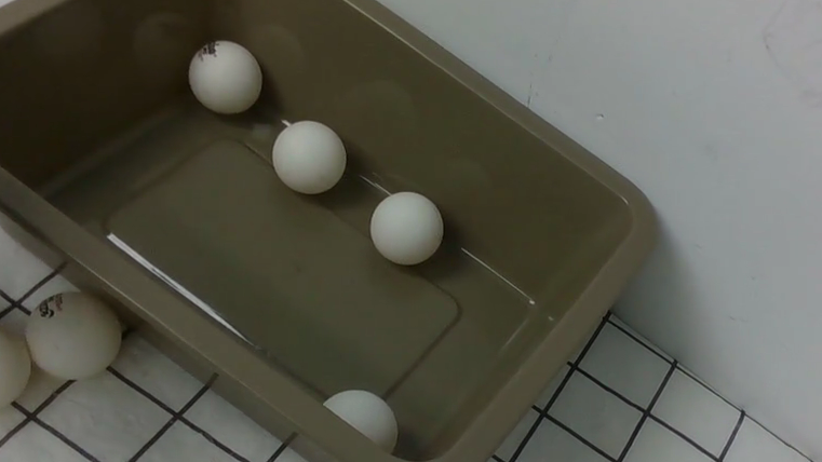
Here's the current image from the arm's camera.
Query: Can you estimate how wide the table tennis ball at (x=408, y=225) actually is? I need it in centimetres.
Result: About 3.9 cm
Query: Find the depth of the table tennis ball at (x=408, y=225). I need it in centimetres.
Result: About 52.7 cm
